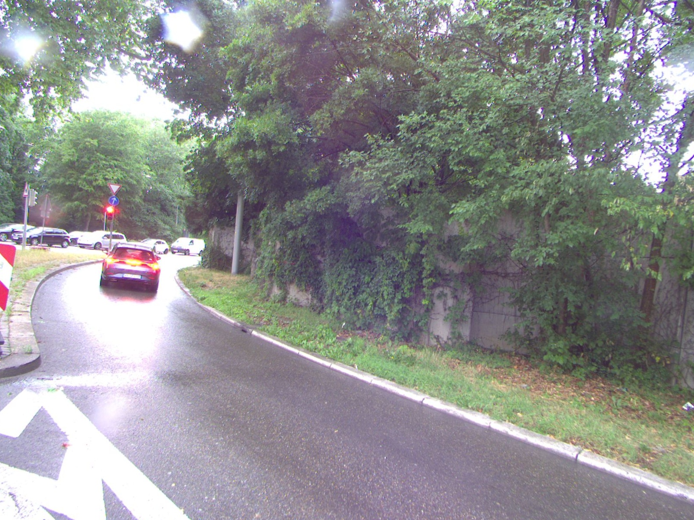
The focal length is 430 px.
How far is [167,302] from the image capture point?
42.9 feet

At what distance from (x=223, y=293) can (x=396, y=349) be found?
8.73 meters

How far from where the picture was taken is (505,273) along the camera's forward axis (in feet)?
32.9

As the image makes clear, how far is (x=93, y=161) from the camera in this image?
5449 centimetres

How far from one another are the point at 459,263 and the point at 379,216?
6.61ft

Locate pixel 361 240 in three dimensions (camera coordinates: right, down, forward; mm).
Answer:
(355, -434, 10032)

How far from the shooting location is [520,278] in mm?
9944

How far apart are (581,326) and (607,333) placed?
1.81 ft

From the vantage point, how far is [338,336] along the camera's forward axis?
939 cm

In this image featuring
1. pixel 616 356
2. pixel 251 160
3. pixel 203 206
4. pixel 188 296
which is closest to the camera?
pixel 616 356

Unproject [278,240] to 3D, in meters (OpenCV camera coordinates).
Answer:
(-2.19, -0.60, 13.83)

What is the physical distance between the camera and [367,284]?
32.6 feet

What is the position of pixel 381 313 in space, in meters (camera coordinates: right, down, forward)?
(0.79, 1.18, 9.62)

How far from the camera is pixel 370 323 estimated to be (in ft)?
32.5

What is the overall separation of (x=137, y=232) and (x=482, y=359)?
63.5 meters

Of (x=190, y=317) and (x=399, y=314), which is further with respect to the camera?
(x=190, y=317)

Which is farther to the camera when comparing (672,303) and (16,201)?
(16,201)

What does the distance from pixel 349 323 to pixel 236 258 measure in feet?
45.2

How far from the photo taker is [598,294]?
7651 millimetres

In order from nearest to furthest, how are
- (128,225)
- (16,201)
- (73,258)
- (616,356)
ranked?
(616,356) → (73,258) → (16,201) → (128,225)

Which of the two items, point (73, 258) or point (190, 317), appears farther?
point (73, 258)

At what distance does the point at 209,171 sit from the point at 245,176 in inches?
414

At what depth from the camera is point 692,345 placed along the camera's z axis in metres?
7.22
